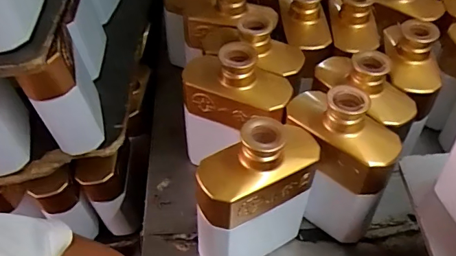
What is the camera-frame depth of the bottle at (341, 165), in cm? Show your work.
Opposite edges: (343, 85), (343, 243)
Actual size parallel to the image plane ≈ 16.0 cm
Size in the image = 243 − 85 = 158 px
Focal length ≈ 440 px
Depth = focal length × actual size / size in the image = 440 × 16.0 / 158 = 44.6 cm
